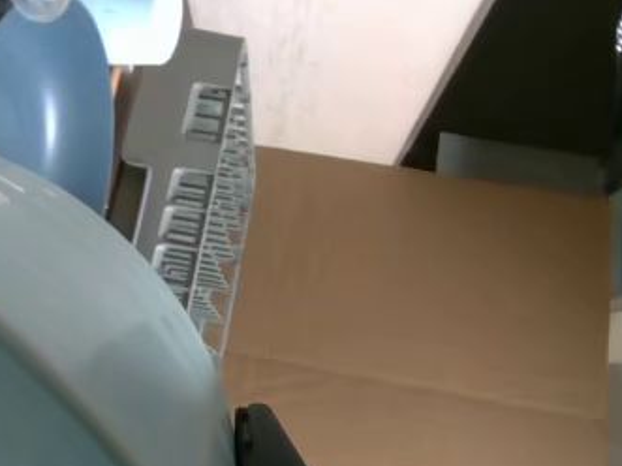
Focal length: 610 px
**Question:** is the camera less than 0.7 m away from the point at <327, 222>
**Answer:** No.

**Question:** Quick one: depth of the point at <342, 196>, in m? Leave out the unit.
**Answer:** 1.208

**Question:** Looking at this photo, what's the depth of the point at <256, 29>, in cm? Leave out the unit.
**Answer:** 81.7

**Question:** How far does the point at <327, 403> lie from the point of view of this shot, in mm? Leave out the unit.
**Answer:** 1118

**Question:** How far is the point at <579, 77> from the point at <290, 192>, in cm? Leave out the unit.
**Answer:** 52.5

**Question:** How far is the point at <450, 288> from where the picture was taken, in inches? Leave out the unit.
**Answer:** 46.3

